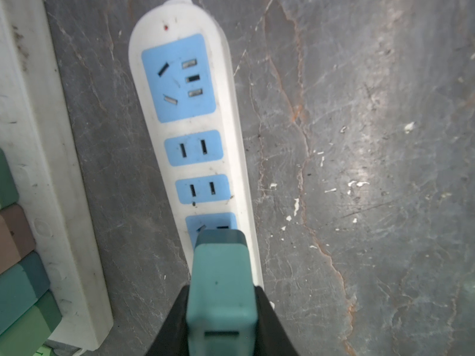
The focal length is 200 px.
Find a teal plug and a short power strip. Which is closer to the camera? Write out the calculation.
Teal plug: pixel (221, 316), depth ≈ 6.8 cm
Short power strip: pixel (178, 52), depth ≈ 9.7 cm
Comparison: 6.8 < 9.7
Answer: teal plug
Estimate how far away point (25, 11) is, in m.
0.116
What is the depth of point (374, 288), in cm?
15.9
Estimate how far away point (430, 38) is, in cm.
10.1
